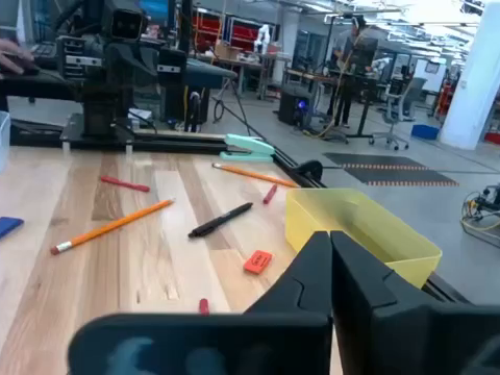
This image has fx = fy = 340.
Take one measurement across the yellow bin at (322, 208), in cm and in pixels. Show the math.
True size ~ 19.6 cm
Edges: (287, 209), (440, 255)
Size in the image = sqrt((440 - 287)**2 + (255 - 209)**2) = 160 px
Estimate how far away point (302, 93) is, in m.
4.555
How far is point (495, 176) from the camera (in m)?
4.501
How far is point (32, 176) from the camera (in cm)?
50.2
